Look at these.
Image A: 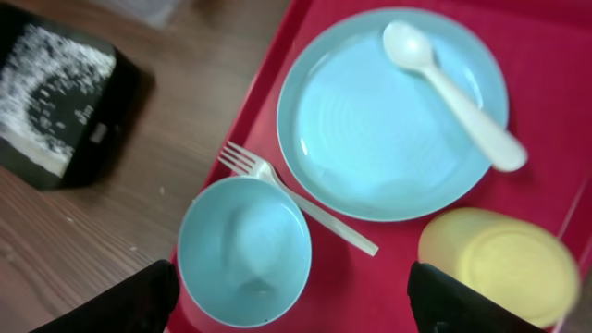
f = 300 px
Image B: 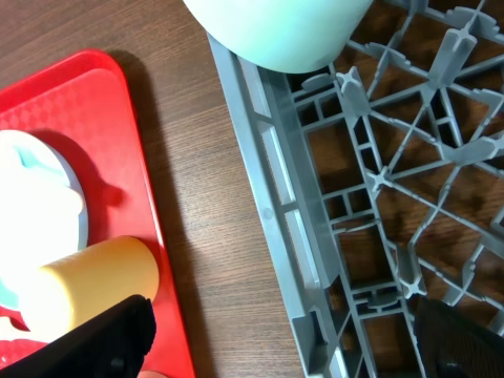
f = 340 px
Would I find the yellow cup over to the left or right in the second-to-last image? right
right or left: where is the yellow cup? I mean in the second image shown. left
